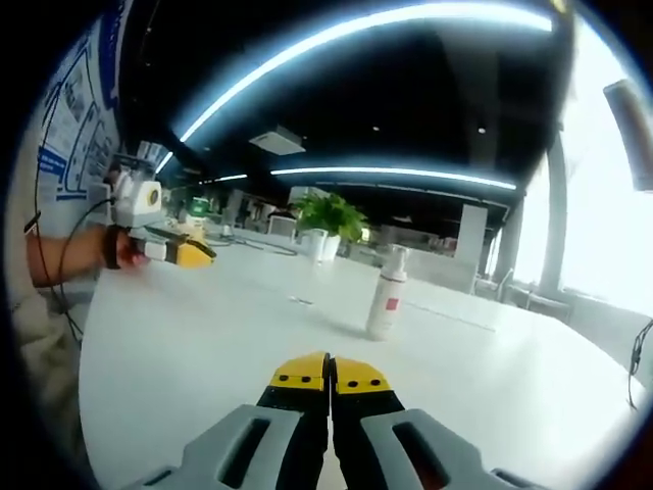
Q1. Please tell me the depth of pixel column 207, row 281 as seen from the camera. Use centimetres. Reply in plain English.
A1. Pixel column 207, row 281 has a depth from the camera of 33.0 cm.

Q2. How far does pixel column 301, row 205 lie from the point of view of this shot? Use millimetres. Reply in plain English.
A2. Pixel column 301, row 205 lies at roughly 991 mm from the camera.

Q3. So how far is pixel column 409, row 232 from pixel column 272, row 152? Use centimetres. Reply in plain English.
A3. The segment joining pixel column 409, row 232 and pixel column 272, row 152 has a length of 370.8 cm.

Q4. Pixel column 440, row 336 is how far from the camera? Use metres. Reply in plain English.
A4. The distance from the camera to pixel column 440, row 336 is 0.312 m.

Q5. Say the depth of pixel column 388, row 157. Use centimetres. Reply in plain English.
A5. Pixel column 388, row 157 is at a depth of 354.2 cm.

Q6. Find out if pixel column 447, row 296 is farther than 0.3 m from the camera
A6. Yes

